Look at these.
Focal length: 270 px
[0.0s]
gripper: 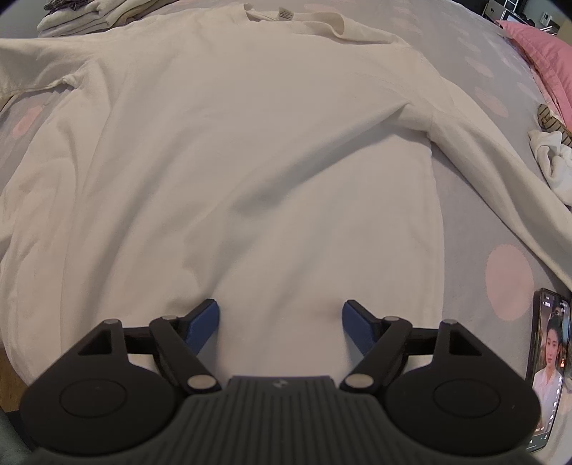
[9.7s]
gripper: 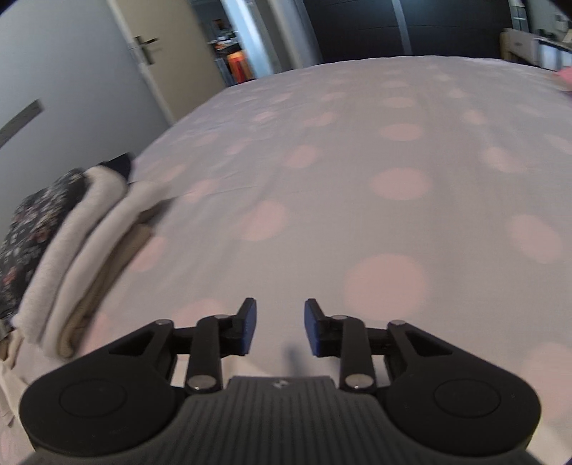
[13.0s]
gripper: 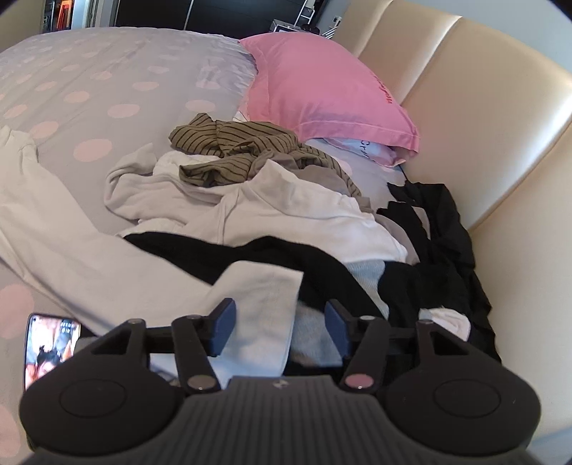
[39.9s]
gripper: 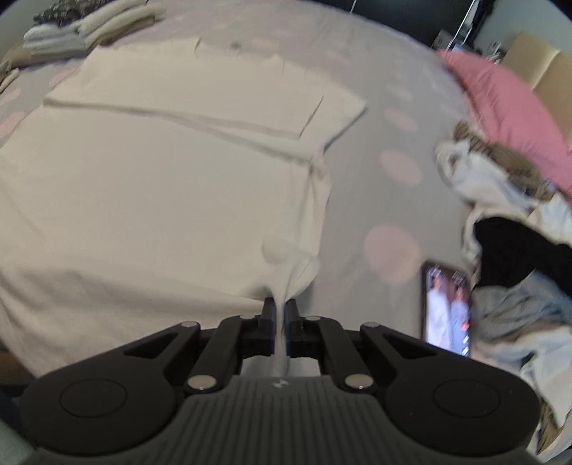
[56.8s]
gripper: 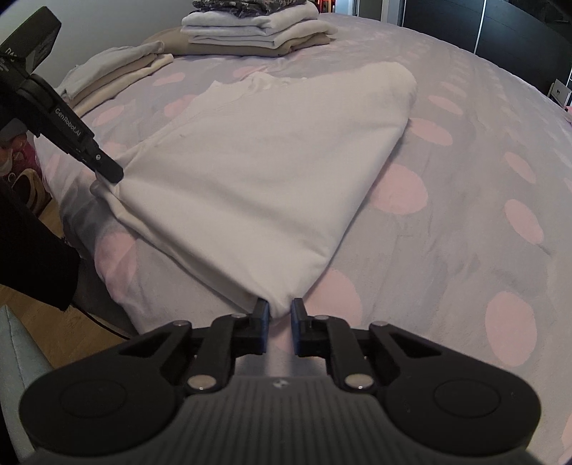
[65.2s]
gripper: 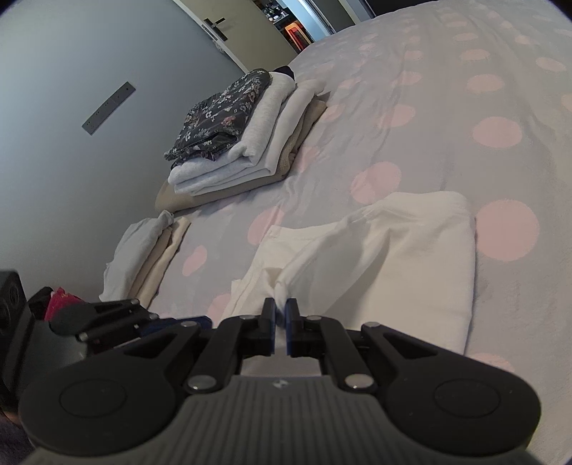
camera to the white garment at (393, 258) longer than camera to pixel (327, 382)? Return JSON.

{"estimate": true}

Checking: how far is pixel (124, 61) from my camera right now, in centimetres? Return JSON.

{"estimate_cm": 120.2}

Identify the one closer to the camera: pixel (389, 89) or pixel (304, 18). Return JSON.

{"estimate": "pixel (389, 89)"}

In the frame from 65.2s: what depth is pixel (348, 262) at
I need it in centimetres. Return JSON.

{"estimate_cm": 18.6}

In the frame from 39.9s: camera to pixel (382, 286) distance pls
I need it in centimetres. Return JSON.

{"estimate_cm": 23.6}

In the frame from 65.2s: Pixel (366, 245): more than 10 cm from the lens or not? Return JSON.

{"estimate": true}

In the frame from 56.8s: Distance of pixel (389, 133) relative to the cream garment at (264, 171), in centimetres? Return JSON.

{"estimate_cm": 13.7}

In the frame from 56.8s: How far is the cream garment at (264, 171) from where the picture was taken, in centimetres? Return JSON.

{"estimate_cm": 21.2}

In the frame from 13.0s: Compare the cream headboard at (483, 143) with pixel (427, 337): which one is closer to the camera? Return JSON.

{"estimate": "pixel (427, 337)"}

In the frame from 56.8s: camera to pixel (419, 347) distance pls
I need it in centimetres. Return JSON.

{"estimate_cm": 7.0}

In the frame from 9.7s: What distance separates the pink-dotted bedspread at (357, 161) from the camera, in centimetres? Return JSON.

{"estimate_cm": 37.7}

